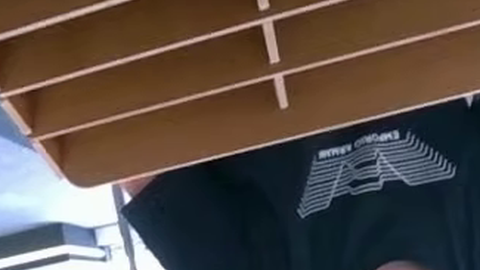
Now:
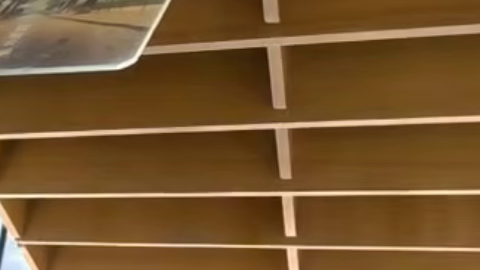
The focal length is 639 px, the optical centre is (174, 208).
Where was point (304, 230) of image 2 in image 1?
out of view
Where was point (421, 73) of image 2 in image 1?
out of view
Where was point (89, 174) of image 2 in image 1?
out of view
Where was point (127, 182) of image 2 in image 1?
out of view
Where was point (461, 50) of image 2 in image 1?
out of view
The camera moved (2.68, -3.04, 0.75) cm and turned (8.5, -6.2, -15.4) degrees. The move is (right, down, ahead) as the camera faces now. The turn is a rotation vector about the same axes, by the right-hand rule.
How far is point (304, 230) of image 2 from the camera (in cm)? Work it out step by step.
Match in image 1: out of view, so can't triangulate
Depth by eye ≈ 20.0 cm
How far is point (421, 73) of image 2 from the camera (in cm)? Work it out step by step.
Match in image 1: out of view, so can't triangulate
Depth by eye ≈ 15.8 cm
